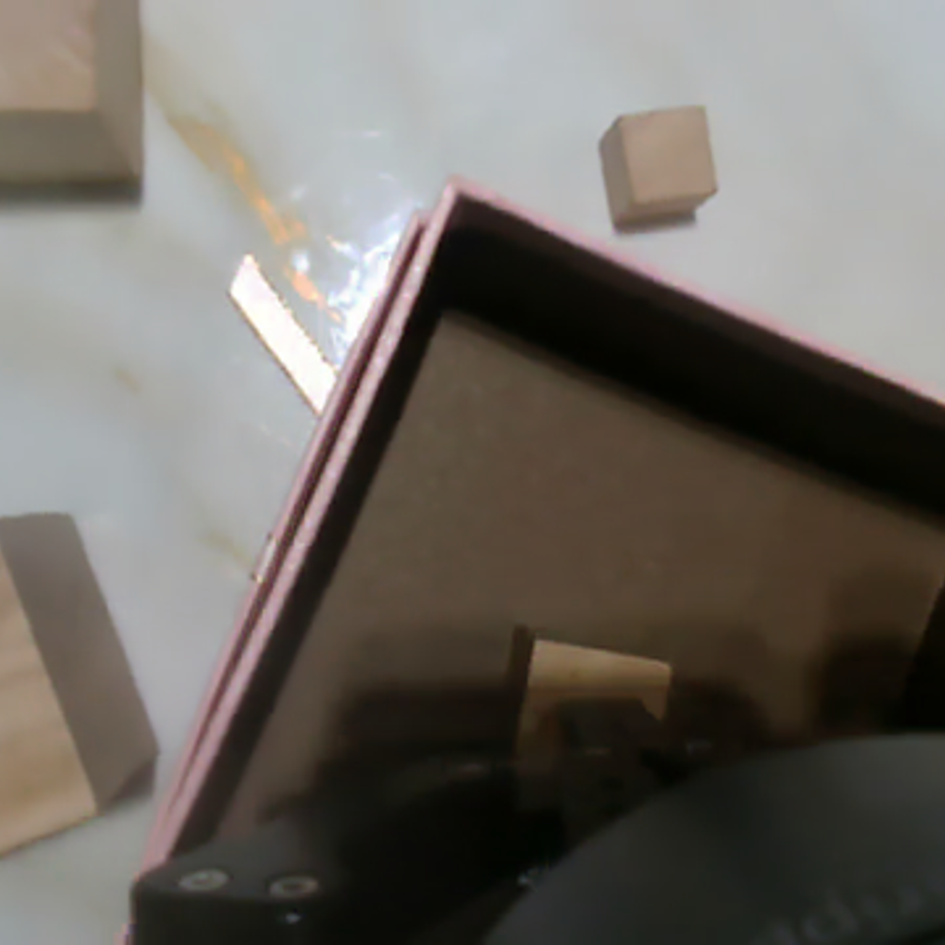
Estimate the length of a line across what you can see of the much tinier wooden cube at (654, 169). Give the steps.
Actual size: about 2.4 cm
Endpoints: (606, 177), (712, 160)
Size in the image = sqrt((712 - 606)^2 + (177 - 160)^2) = 107 px
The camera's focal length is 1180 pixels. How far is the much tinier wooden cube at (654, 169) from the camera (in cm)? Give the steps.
Depth = focal length * actual size / size in the image = 1180 * 2.4 / 107 = 26.5 cm
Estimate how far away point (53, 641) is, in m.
0.228
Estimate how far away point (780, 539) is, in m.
0.276
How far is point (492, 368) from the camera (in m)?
0.273
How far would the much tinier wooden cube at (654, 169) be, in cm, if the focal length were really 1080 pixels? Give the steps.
Depth = focal length * actual size / size in the image = 1080 * 2.4 / 107 = 24.2 cm
